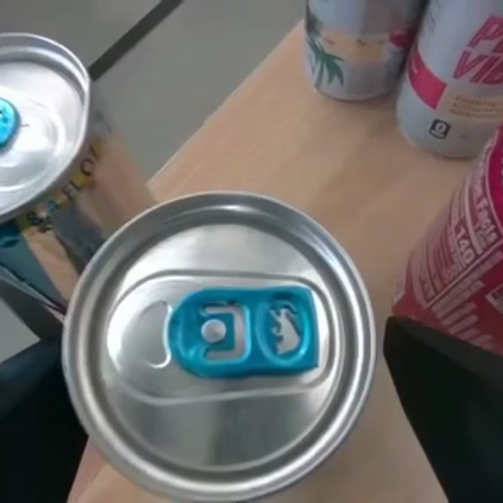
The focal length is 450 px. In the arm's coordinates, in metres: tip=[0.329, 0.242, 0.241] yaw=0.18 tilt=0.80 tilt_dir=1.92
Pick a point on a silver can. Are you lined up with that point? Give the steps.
Silver can: at (220, 337)
Where the gripper would land if lowered vertically: (248, 334)
Offset right in the image ≈ -0.003 m
Offset up in the image ≈ -0.009 m
Image right, in the arm's axes = (cos(yaw), sin(yaw)) = (cos(0.18), sin(0.18)) = (0.984, 0.179)
Image up, in the arm's axes = (-sin(yaw), cos(yaw)) = (-0.179, 0.984)
Move = offset right × image right + offset up × image up = -0.003 × (0.984, 0.179) + (-0.009) × (-0.179, 0.984) = (-0.001, -0.009) m
Goal = tip + move = (0.329, 0.242) + (-0.001, -0.009) = (0.328, 0.233) m
Distance to move = √((-0.001)² + (-0.009)²) = 0.009 m
Lined up (within 0.02 m)? 0.009 < 0.02, so yes
